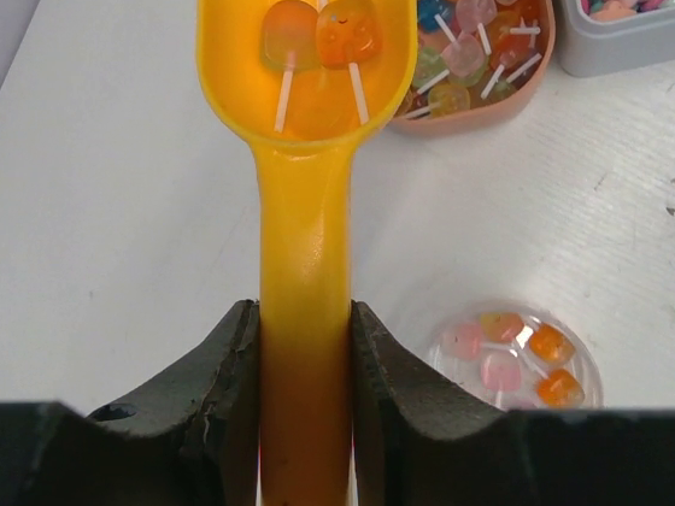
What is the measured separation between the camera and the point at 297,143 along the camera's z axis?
0.407 ft

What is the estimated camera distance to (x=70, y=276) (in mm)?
400

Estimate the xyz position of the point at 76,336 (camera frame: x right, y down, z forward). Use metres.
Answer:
(-0.203, 0.065, 0.397)

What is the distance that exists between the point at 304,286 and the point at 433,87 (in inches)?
7.98

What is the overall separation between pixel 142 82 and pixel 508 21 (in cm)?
25.5

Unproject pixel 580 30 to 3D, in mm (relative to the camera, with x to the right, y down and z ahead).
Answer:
(109, -100, 239)

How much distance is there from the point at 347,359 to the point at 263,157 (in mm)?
53

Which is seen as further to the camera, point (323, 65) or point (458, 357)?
point (458, 357)

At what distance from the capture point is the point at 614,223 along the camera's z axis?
0.924ft

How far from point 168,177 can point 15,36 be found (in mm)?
194

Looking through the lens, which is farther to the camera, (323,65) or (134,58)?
(134,58)

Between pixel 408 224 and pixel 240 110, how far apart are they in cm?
19.6

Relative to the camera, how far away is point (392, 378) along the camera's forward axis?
0.295 feet

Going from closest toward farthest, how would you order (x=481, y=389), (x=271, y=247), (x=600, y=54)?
1. (x=271, y=247)
2. (x=600, y=54)
3. (x=481, y=389)

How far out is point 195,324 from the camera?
0.362 metres

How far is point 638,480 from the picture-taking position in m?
0.032

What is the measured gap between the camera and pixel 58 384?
403mm

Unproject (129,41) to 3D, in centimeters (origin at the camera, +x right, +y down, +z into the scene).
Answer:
(-15.7, -15.9, 38.4)

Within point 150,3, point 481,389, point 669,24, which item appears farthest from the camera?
point 150,3

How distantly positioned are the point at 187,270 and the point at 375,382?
0.298 meters

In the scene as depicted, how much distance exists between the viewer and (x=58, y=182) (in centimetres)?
40.5

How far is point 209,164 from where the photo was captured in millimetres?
360

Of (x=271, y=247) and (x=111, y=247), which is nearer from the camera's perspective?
(x=271, y=247)
